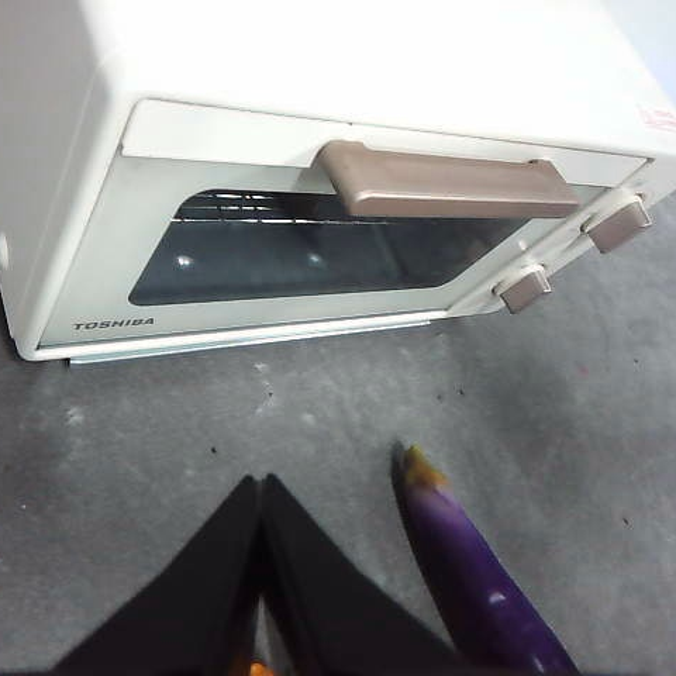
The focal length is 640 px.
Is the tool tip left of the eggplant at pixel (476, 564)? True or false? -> True.
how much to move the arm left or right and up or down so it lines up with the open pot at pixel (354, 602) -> Not visible.
